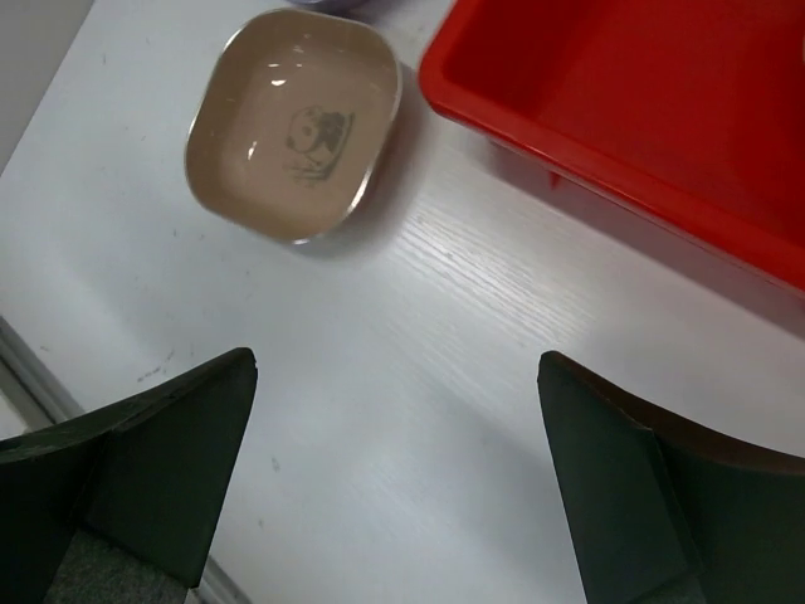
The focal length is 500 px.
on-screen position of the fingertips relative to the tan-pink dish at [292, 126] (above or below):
below
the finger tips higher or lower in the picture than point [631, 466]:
higher
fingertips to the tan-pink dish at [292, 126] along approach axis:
22.9 cm
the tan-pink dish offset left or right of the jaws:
left: 8.0 cm
